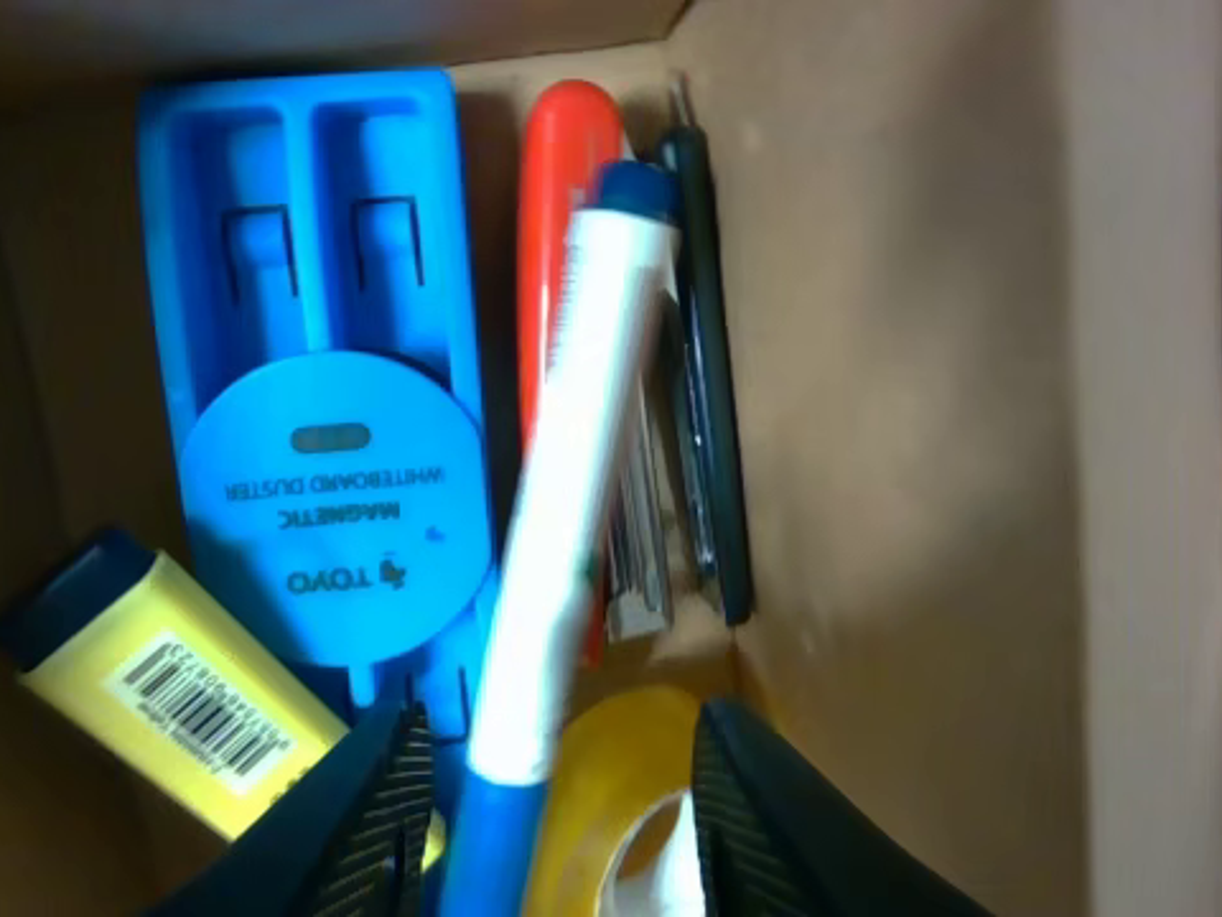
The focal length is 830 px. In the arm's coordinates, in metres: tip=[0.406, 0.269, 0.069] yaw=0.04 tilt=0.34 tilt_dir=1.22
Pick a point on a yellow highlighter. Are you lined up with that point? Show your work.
Yellow highlighter: at (136, 653)
Where the gripper would land: (525, 651)
Offset right in the picture ≈ -0.057 m
Offset up in the picture ≈ 0.004 m
Picture right, in the arm's axes = (cos(yaw), sin(yaw)) = (cos(0.04), sin(0.04)) = (0.999, 0.040)
Picture up, in the arm's axes = (-sin(yaw), cos(yaw)) = (-0.040, 0.999)
Move = offset right × picture right + offset up × picture up = -0.057 × (0.999, 0.040) + 0.004 × (-0.040, 0.999) = (-0.057, 0.002) m
Goal = tip + move = (0.406, 0.269) + (-0.057, 0.002) = (0.349, 0.271) m
Distance to move = √((-0.057)² + 0.002²) = 0.057 m
Lined up (within 0.02 m)? 0.057 ≥ 0.02, so no
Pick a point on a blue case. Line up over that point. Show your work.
Blue case: at (299, 166)
Where the gripper would land: (525, 651)
Offset right in the picture ≈ -0.035 m
Offset up in the picture ≈ 0.077 m
Picture right, in the arm's axes = (cos(yaw), sin(yaw)) = (cos(0.04), sin(0.04)) = (0.999, 0.040)
Picture up, in the arm's axes = (-sin(yaw), cos(yaw)) = (-0.040, 0.999)
Move = offset right × picture right + offset up × picture up = -0.035 × (0.999, 0.040) + 0.077 × (-0.040, 0.999) = (-0.038, 0.076) m
Goal = tip + move = (0.406, 0.269) + (-0.038, 0.076) = (0.368, 0.345) m
Distance to move = √((-0.038)² + 0.076²) = 0.085 m
Already lined up (within 0.02 m)? 0.085 ≥ 0.02, so no
